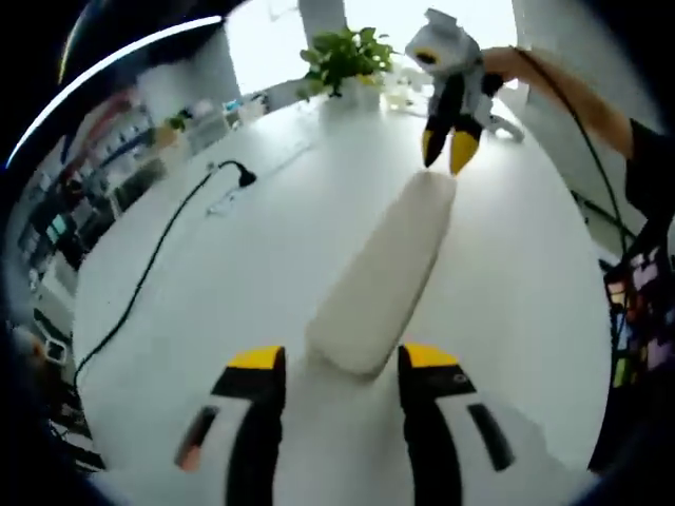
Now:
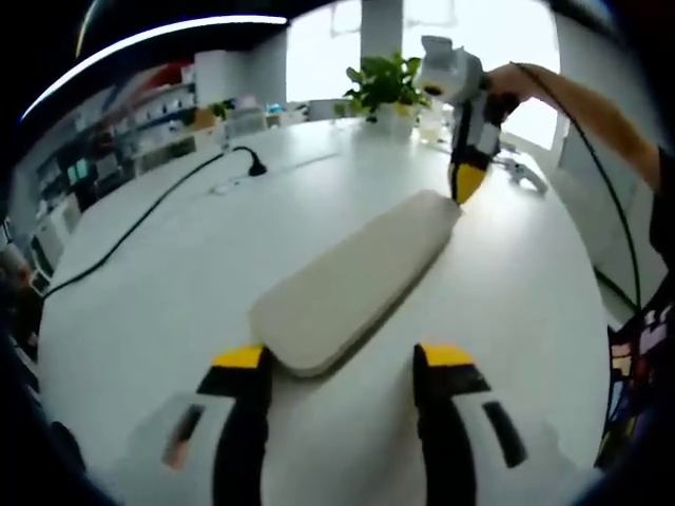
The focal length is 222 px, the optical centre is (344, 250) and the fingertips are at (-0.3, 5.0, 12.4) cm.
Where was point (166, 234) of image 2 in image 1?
[180, 271]
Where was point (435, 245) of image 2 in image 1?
[440, 221]
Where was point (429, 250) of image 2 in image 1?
[440, 229]
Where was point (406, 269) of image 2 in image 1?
[425, 255]
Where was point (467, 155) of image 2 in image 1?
[459, 126]
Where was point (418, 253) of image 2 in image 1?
[432, 237]
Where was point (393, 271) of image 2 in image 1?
[416, 256]
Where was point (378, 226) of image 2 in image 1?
[390, 221]
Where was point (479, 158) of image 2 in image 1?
[473, 128]
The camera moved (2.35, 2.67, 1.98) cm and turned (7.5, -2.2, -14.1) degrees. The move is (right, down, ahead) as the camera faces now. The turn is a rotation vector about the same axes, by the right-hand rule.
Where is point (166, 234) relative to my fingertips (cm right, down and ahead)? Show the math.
Match in image 1: (180, 271)
Lens distortion: noticeable, but triangulation still works here
Corrected for the turn = (180, 271) rotated by (-7.5, 2.2, 14.1) degrees = (188, 260)
Parallax in y = 260 - 234 = 26 px
Pixels from centre = 260 - 250 = 10 px
Depth = (focal length * move down - pixels from centre * move ahead) / parallax = (222 * 2.67 - 10 * 1.98) / 26 = (592.74 - 19.8) / 26 = 572.94 / 26 = 22.0 cm
Right of the camera ≈ -23.4 cm
Down from the camera ≈ -2.1 cm
Offset = (right, down, depth) - fingertips = (-23.4, -2.1, 22.0) - (-0.3, 5.0, 12.4) = (-23.1, -7.1, 9.6) cm
If I closed now, would that point be between the fingertips? no
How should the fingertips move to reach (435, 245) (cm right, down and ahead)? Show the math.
Match in image 1: (440, 221)
Lens distortion: small
Corrected for the turn = (440, 221) rotated by (-7.5, 2.2, 14.1) degrees = (451, 275)
Parallax in y = 275 - 245 = 30 px
Pixels from centre = 275 - 250 = 25 px
Depth = (focal length * move down - pixels from centre * move ahead) / parallax = (222 * 2.67 - 25 * 1.98) / 30 = (592.74 - 49.5) / 30 = 543.24 / 30 = 18.1 cm
Right of the camera ≈ 7.9 cm
Down from the camera ≈ -0.4 cm
Offset = (right, down, depth) - fingertips = (7.9, -0.4, 18.1) - (-0.3, 5.0, 12.4) = (8.2, -5.4, 5.7) cm
If I closed now, would that point be between the fingertips? no
